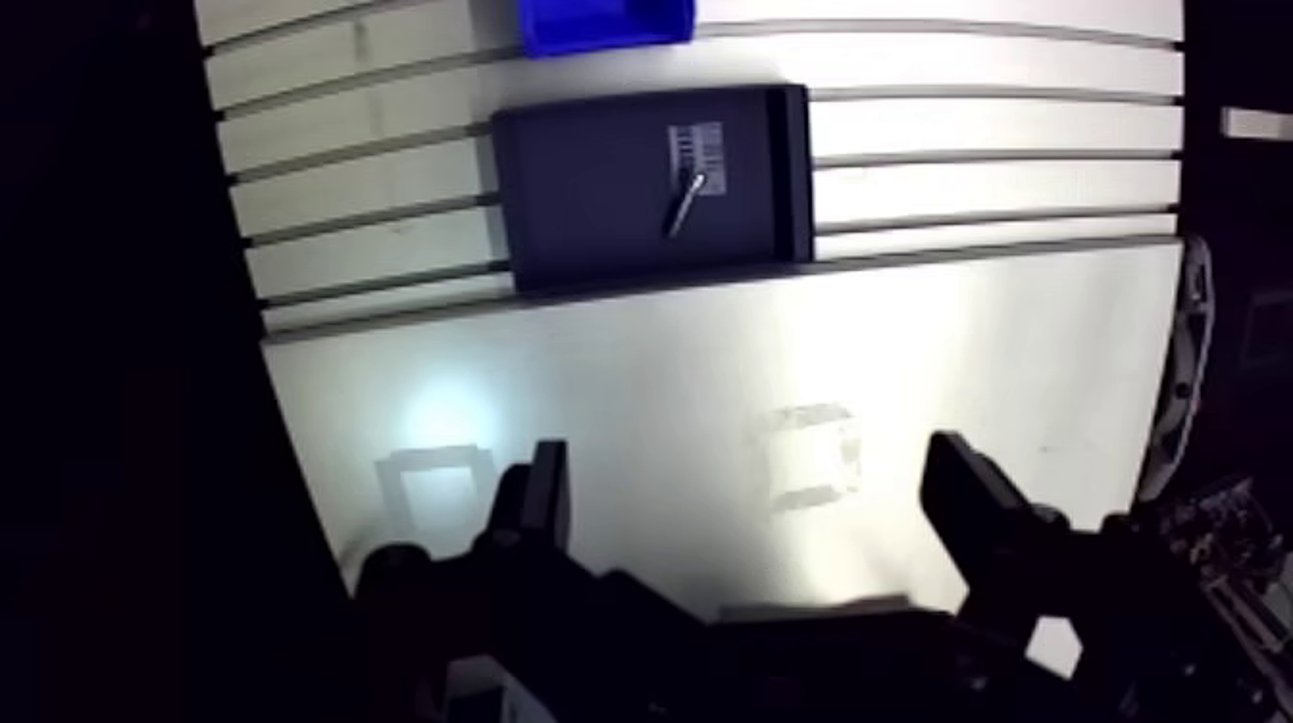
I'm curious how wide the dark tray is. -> 13.4 cm
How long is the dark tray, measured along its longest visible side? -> 21.1 cm
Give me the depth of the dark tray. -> 49.4 cm
